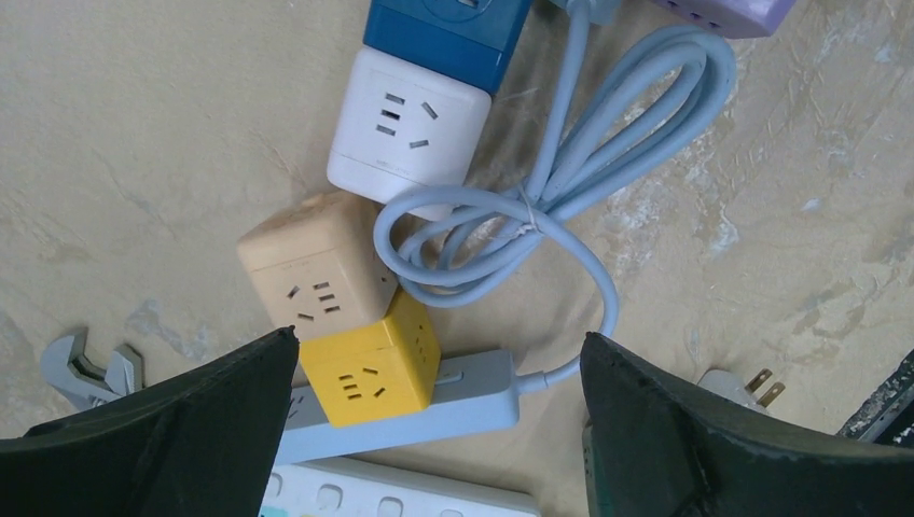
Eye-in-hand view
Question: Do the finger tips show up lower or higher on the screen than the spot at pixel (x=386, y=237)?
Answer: lower

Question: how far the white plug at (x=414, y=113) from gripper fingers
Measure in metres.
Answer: 0.090

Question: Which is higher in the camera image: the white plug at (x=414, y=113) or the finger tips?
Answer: the white plug at (x=414, y=113)

